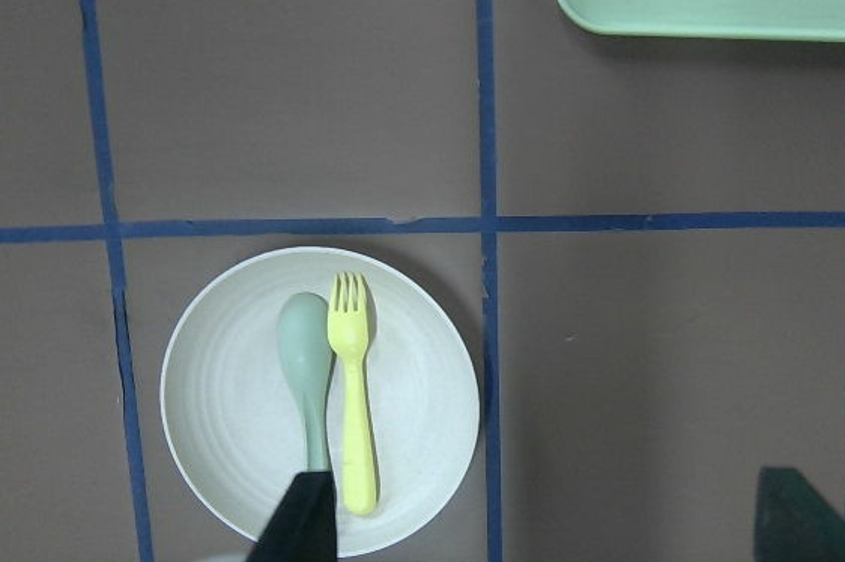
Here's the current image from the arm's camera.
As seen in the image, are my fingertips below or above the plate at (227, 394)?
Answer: below
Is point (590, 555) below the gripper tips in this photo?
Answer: yes
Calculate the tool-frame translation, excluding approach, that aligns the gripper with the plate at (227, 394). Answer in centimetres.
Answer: 18.9 cm left, then 7.2 cm down
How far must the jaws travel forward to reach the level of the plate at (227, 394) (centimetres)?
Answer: 28.3 cm
